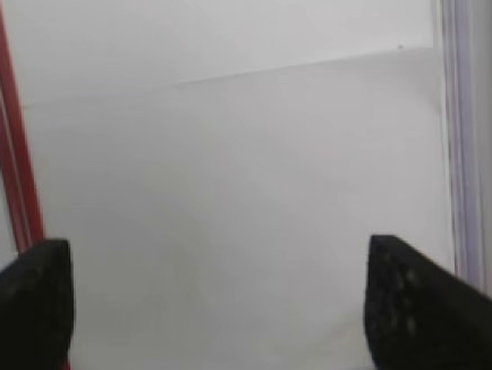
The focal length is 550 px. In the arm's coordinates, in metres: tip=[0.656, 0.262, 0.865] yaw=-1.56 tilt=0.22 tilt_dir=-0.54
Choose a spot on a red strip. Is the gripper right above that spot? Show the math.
Red strip: at (25, 185)
Going straight down, the gripper lands at: (189, 180)
Error right in the image ≈ -0.059 m
Error up in the image ≈ 0.000 m
Image right, in the arm's axes = (cos(yaw), sin(yaw)) = (cos(-1.56), sin(-1.56)) = (0.011, -1.000)
Image up, in the arm's axes = (-sin(yaw), cos(yaw)) = (1.000, 0.011)
Move = error right * image right + error up * image up = -0.059 * (0.011, -1.000) + 0.000 * (1.000, 0.011) = (-0.001, 0.059) m
Target = tip + move = (0.656, 0.262) + (-0.001, 0.059) = (0.655, 0.321) m
Distance to move = sqrt((-0.001)^2 + 0.059^2) = 0.059 m
Lined up (within 0.02 m)? 0.059 >= 0.02, so no
